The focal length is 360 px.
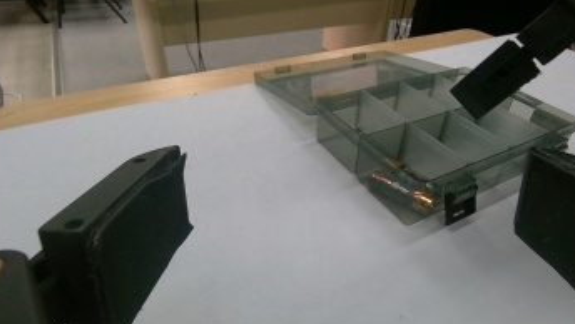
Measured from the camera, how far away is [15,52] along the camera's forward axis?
2373 millimetres

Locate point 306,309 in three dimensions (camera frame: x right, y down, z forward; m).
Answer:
(0.011, 0.083, 0.203)

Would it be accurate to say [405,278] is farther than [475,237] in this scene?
No

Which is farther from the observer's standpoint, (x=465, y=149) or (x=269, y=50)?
(x=269, y=50)

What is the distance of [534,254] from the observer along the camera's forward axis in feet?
0.762

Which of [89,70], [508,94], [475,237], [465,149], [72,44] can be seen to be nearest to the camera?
[508,94]

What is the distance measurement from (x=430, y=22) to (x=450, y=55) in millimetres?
985

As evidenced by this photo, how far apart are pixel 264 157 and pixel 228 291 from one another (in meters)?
0.131

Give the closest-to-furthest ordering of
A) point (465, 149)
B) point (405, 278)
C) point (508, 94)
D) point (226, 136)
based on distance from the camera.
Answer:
point (508, 94) → point (405, 278) → point (465, 149) → point (226, 136)

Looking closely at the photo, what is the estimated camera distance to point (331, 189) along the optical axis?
28.5cm

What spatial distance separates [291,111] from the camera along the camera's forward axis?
0.385 metres

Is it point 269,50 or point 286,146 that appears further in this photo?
point 269,50

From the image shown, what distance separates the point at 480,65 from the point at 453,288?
13.1 centimetres

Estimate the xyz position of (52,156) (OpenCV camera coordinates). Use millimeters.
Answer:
(-198, -5, 320)

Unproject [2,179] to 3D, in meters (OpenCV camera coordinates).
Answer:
(-0.221, 0.014, 0.297)

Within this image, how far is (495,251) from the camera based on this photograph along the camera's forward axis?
9.29 inches

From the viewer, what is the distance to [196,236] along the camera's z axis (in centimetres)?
24.7

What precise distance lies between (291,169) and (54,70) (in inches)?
92.37

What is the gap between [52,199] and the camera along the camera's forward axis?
278 mm

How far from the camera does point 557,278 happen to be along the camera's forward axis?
219 mm

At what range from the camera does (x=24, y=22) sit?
2857 millimetres

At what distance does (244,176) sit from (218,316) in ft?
0.398

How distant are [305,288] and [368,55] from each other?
381mm
